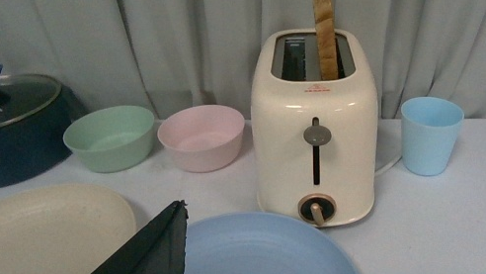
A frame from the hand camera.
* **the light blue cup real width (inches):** 2.5
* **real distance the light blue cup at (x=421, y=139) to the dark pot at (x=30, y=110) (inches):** 19.4
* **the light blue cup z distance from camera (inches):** 18.9
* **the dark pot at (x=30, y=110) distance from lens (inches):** 19.6
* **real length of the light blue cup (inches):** 4.0
